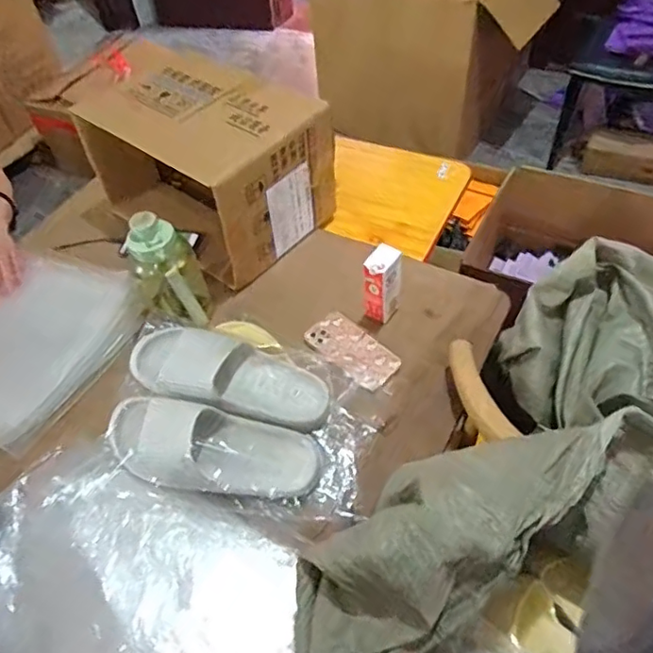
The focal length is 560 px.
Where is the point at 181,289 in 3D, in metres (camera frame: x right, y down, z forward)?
(-0.222, -0.057, 0.860)

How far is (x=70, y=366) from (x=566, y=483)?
760 millimetres

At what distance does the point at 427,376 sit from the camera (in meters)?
0.865

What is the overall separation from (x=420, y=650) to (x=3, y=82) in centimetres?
238.1

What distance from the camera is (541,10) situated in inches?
69.61

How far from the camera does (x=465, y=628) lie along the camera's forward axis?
1.999ft

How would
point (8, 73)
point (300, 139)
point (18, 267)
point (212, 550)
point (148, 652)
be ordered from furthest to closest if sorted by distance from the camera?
1. point (8, 73)
2. point (18, 267)
3. point (300, 139)
4. point (212, 550)
5. point (148, 652)

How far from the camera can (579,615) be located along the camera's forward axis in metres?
0.621

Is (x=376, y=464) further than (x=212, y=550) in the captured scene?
Yes

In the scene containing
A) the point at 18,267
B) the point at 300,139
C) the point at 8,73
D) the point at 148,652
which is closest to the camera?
the point at 148,652

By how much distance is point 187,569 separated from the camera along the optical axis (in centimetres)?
67.9

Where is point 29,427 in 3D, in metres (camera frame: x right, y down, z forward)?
(-0.457, 0.156, 0.861)

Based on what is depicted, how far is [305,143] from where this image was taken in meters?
0.934

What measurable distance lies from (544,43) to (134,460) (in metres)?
2.495

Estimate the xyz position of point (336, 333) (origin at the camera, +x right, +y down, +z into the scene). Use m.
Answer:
(0.016, 0.012, 0.928)

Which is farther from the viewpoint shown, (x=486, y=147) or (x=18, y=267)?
(x=486, y=147)

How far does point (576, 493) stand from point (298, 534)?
1.114 feet

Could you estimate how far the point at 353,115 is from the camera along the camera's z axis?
2210 millimetres

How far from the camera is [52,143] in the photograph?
7.644 feet

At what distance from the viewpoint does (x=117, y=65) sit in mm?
2187

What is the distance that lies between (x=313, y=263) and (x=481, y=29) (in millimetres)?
1285

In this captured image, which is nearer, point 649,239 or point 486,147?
point 649,239

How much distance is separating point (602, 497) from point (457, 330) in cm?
34.8
